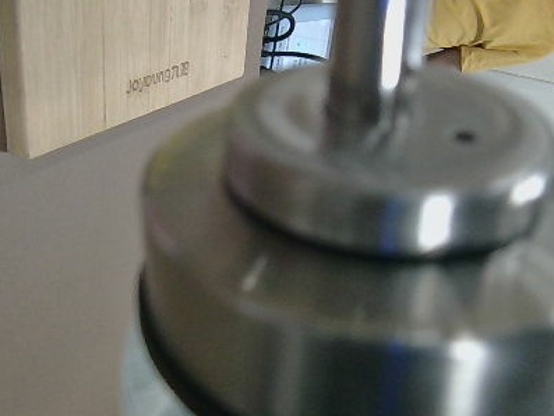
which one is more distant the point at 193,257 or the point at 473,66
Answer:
the point at 473,66
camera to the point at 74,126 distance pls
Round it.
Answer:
about 38 cm
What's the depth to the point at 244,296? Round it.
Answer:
about 21 cm
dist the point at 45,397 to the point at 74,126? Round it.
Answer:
about 21 cm
